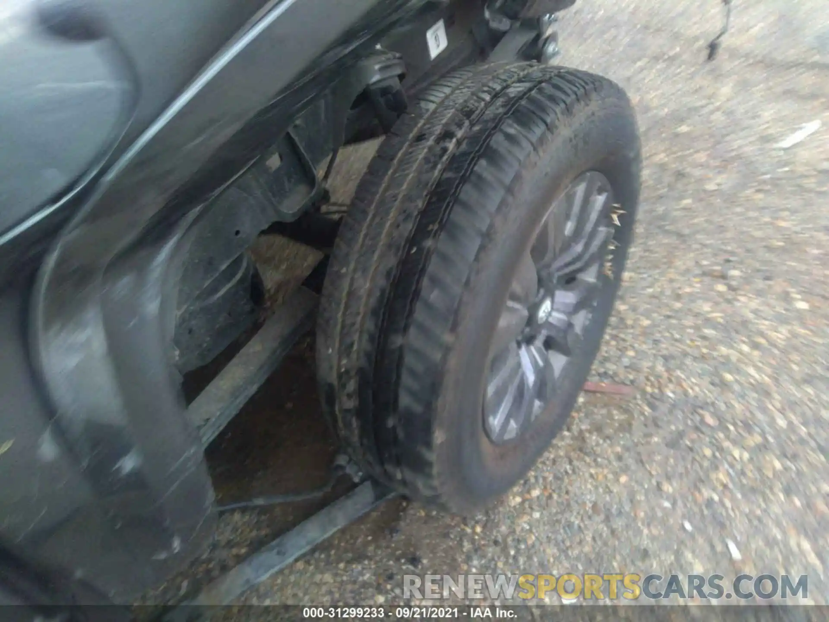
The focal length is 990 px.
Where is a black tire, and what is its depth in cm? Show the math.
Pixel: (460, 272)
Endpoints: (384, 481), (536, 66)
Size in pixels = √((536 − 384)² + (481 − 66)²) = 442 px
Real size ≈ 77.0 cm
Depth = focal length × real size / size in pixels = 990 × 77.0 / 442 = 172.5 cm
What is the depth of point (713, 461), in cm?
213.6
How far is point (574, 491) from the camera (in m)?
2.12
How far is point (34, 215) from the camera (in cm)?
122.4
